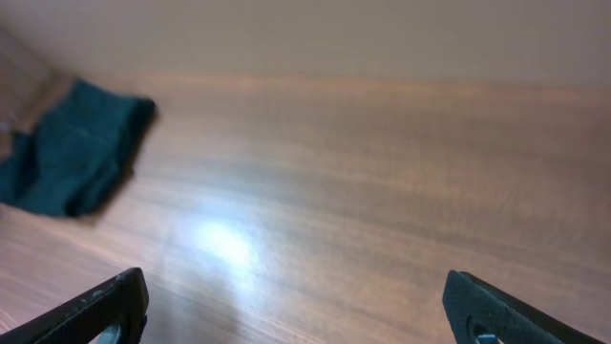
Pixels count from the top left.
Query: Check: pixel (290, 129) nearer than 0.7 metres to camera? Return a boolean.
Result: True
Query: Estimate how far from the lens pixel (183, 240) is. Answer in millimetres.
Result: 438 millimetres, roughly.
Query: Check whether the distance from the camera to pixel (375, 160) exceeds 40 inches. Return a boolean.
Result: False
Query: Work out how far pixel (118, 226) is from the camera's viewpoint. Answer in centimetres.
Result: Around 48.7 centimetres.
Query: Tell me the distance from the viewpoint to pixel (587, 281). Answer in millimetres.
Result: The depth is 284 millimetres.
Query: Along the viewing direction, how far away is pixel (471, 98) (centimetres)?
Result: The depth is 41.5 centimetres.
